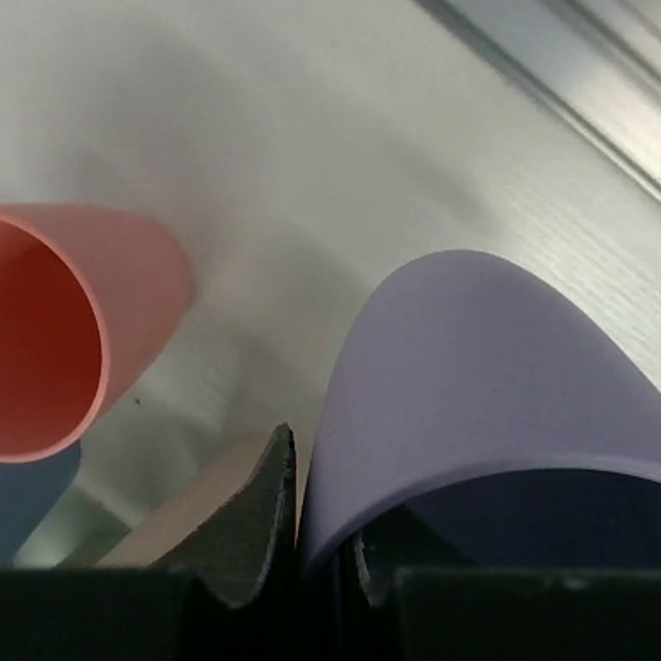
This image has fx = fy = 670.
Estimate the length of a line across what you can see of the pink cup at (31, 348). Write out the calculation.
True size ≈ 7.7 cm
Opposite edges: (31, 204), (31, 459)
Size in the image = 459 - 204 = 255 px
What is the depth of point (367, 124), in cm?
26.4
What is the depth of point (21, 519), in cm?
27.0
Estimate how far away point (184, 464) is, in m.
0.319
